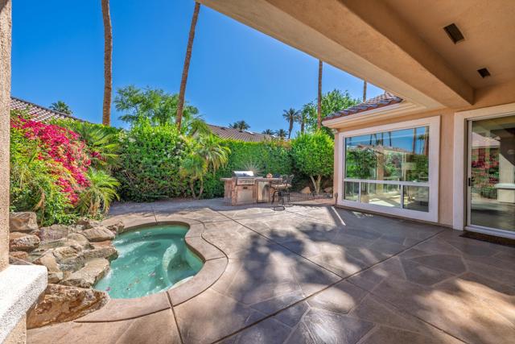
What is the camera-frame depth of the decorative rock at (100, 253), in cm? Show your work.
Edges: (83, 254), (117, 254)
Actual size parallel to the image plane: about 49.3 cm
Size in the image = 117 - 83 = 34 px
Focal length: about 200 px
Depth = focal length * actual size / size in the image = 200 * 49.3 / 34 = 290.0 cm
